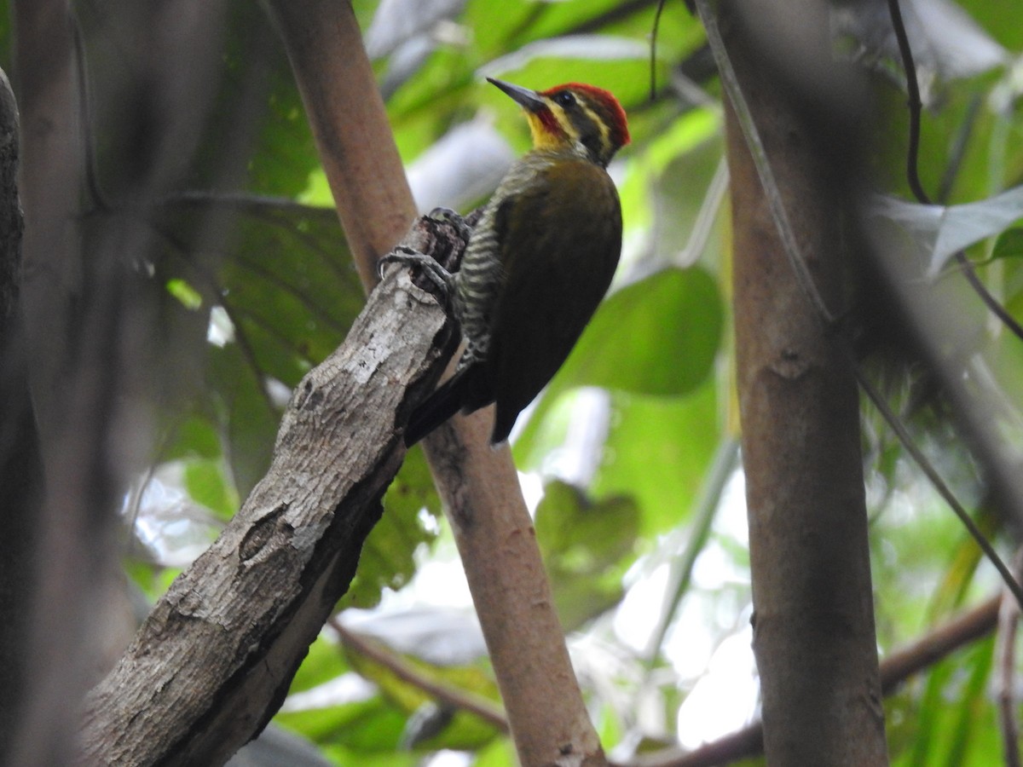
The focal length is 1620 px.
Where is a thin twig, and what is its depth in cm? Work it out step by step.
Location: (421, 677)
Endpoints: (327, 622), (507, 726)
Size in the image = sqrt((507 - 327)^2 + (726 - 622)^2) = 208 px
Physical size ≈ 11.5 cm
Depth = focal length * physical size / size in the image = 1620 * 11.5 / 208 = 89.6 cm
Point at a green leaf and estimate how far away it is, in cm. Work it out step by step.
Location: (651, 337)
Endpoints: (559, 385), (719, 297)
Size in the image = sqrt((719 - 559)^2 + (385 - 297)^2) = 183 px
Physical size ≈ 10.7 cm
Depth = focal length * physical size / size in the image = 1620 * 10.7 / 183 = 94.7 cm
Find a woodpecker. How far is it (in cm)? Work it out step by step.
Location: (533, 259)
Endpoints: (413, 443), (594, 87)
Size in the image = sqrt((594 - 413)^2 + (443 - 87)^2) = 399 px
Physical size ≈ 19.1 cm
Depth = focal length * physical size / size in the image = 1620 * 19.1 / 399 = 77.5 cm
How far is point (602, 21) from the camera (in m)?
1.05
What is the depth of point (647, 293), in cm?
94.5
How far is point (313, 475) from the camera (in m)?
0.57
